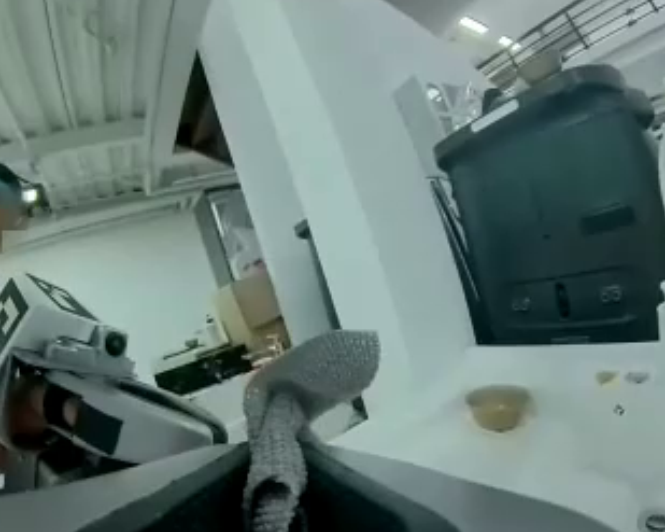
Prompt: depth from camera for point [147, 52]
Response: 178.0 cm or so.

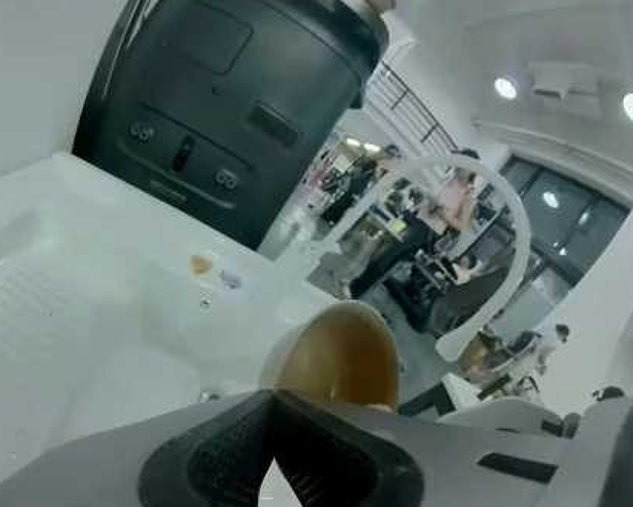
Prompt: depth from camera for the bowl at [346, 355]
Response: 15.3 cm or so.

